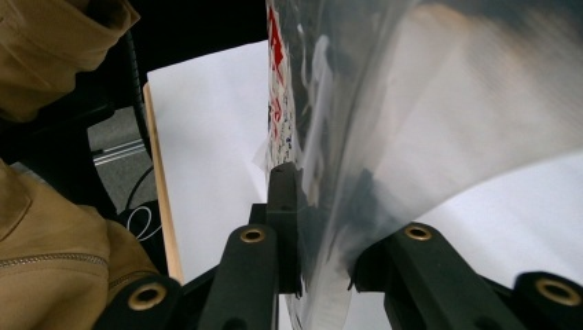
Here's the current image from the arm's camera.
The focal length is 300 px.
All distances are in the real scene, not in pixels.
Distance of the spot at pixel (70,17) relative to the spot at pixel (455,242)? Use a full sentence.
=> Between the spot at pixel (455,242) and the spot at pixel (70,17), the distance is 16.3 inches.
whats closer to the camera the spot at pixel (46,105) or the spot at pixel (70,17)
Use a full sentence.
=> In the comparison between the spot at pixel (46,105) and the spot at pixel (70,17), the closer to the camera is the spot at pixel (70,17).
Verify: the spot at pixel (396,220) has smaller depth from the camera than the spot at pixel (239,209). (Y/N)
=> Y.
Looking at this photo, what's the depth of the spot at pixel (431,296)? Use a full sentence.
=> Seen from the camera, the spot at pixel (431,296) lies at a depth of 2.1 inches.
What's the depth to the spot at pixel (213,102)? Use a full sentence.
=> In this image, the depth of the spot at pixel (213,102) is roughly 17.2 inches.
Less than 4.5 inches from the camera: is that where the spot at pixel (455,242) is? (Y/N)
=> N.
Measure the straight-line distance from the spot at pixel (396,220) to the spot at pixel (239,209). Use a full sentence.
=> The distance from the spot at pixel (396,220) to the spot at pixel (239,209) is 10.1 inches.
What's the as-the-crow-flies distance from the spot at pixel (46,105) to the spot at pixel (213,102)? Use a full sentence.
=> The spot at pixel (213,102) lies at a distance from the spot at pixel (46,105) of about 8.1 inches.
